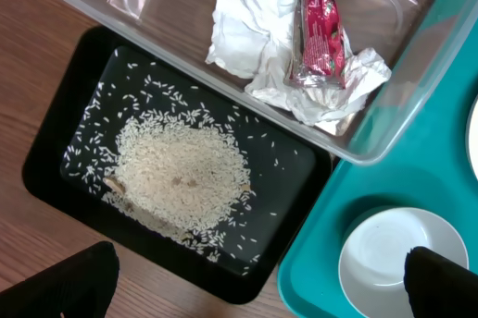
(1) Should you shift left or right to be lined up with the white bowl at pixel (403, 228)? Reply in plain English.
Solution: To line up with the white bowl at pixel (403, 228), the gripper must shift right.
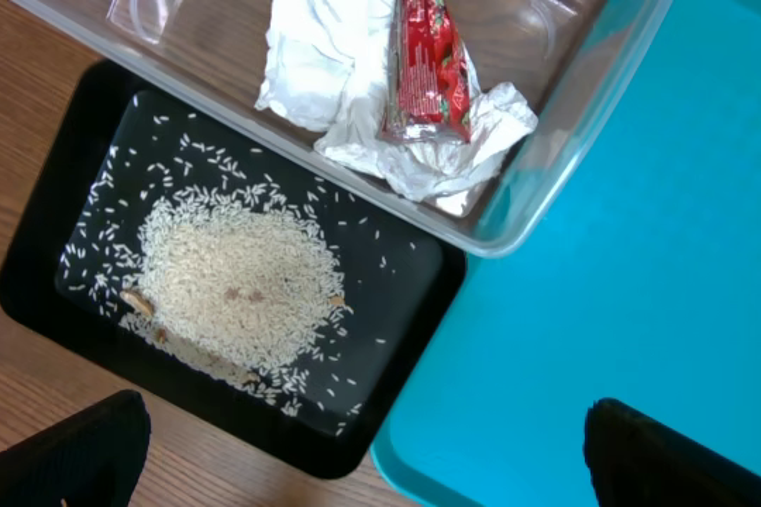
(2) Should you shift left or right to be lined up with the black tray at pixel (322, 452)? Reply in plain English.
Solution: To line up with the black tray at pixel (322, 452), the gripper must shift left.
